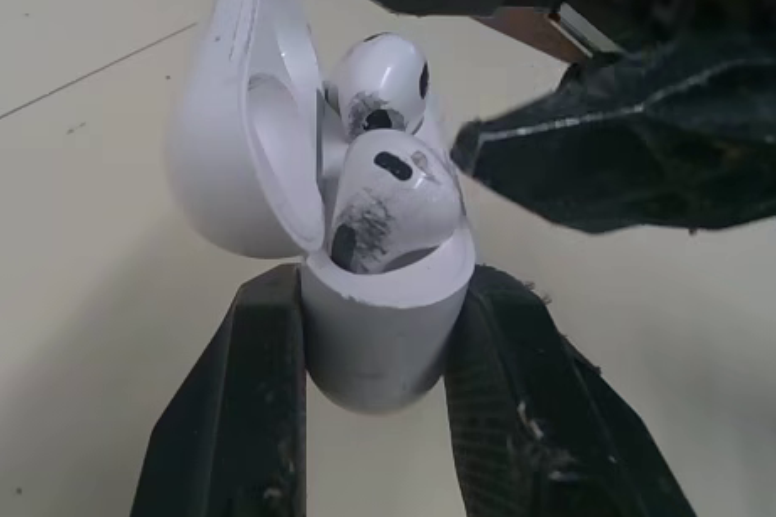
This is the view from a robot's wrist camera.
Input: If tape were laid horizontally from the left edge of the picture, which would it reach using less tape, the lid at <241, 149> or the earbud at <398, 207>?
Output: the lid
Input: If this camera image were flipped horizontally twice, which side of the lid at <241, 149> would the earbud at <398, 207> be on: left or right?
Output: right
